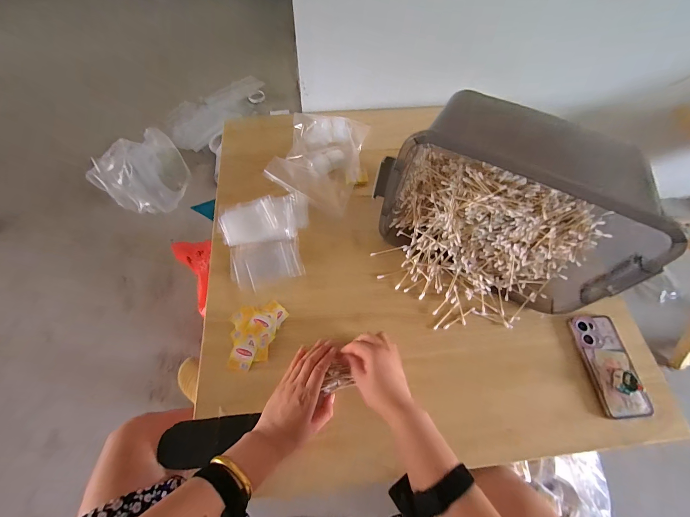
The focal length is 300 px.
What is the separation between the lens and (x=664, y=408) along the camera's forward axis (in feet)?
1.573

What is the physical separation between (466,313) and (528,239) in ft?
0.537

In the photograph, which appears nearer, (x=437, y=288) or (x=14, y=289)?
(x=437, y=288)

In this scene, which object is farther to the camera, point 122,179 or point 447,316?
point 122,179

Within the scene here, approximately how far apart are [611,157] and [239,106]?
1.615m

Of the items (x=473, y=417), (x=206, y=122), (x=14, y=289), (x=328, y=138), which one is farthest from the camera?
(x=206, y=122)

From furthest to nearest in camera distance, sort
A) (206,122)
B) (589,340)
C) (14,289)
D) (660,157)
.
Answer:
(206,122)
(14,289)
(660,157)
(589,340)

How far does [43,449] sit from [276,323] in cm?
129.8

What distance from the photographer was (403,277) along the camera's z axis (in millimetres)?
564

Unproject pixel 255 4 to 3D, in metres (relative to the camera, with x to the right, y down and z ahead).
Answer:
(-0.614, -1.751, 2.049)

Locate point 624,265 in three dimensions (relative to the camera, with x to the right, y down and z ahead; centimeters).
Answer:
(39.1, 1.0, 41.5)

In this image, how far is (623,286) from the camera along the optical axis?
0.419 m

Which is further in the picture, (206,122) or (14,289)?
(206,122)

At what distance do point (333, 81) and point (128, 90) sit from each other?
1417 millimetres

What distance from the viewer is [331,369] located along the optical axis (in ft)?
1.591

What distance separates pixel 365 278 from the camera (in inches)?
22.42

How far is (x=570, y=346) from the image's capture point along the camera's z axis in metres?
0.519

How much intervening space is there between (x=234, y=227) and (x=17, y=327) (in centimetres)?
109.9

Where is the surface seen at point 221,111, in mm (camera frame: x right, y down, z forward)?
(-645, -768, 1554)

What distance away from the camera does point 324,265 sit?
580 millimetres

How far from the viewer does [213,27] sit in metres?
2.028

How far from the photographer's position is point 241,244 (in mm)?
577

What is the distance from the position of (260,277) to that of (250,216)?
0.123 m
